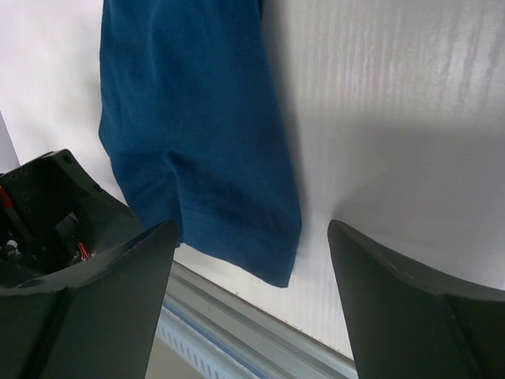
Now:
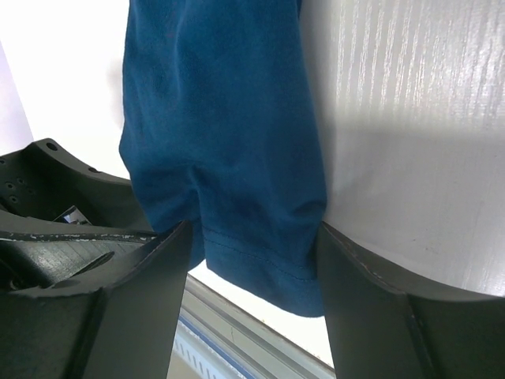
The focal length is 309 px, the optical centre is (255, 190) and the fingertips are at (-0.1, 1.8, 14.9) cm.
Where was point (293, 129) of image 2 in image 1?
[255, 111]
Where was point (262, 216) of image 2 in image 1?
[237, 194]
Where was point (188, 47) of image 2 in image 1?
[161, 36]
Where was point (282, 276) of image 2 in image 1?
[257, 246]
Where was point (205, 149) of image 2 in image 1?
[179, 133]
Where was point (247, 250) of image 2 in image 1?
[223, 225]
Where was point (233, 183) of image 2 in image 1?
[208, 165]
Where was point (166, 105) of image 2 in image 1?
[142, 89]
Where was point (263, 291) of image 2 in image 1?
[239, 260]
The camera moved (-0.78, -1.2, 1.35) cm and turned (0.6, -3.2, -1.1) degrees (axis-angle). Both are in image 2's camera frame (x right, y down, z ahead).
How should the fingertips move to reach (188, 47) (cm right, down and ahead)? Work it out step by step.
In image 1: (161, 36)
Lens distortion: small
Without the rotation = (161, 36) rotated by (-0.6, 3.2, 1.1) degrees = (183, 41)
Parallax in y = 41 - 47 = -6 px, too small to triangulate
Depth ≈ 13.1 cm
Right of the camera = (x - centre x) · depth / focal length = (188 - 255) · 13.1 / 309 = -2.8 cm
Down from the camera = (y - centre y) · depth / focal length = (47 - 190) · 13.1 / 309 = -6.1 cm
Offset = (right, down, depth) - fingertips = (-2.8, -6.1, 13.1) - (-0.1, 1.8, 14.9) = (-2.7, -7.9, -1.8) cm
Would the fingertips close on that exact spot? no
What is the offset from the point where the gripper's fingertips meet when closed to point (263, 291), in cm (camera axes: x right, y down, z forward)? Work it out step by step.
In image 1: (239, 260)
Lens distortion: small
Without the rotation = (239, 260) rotated by (-0.6, 3.2, 1.1) degrees = (255, 263)
Parallax in y = 263 - 291 = -28 px
Pixels from centre = 263 - 190 = 73 px
Depth = (focal length · move down - pixels from centre · move ahead) / parallax = (309 · (-1.2) - 73 · 1.35) / (-28) = (-370.8 - 98.55) / (-28) = -469.35 / (-28) = 16.8 cm
Right of the camera = (x - centre x) · depth / focal length = (263 - 255) · 16.8 / 309 = 0.4 cm
Down from the camera = (y - centre y) · depth / focal length = (291 - 190) · 16.8 / 309 = 5.5 cm
Offset = (right, down, depth) - fingertips = (0.4, 5.5, 16.8) - (-0.1, 1.8, 14.9) = (0.5, 3.7, 1.9) cm
Would the fingertips close on that exact spot? no
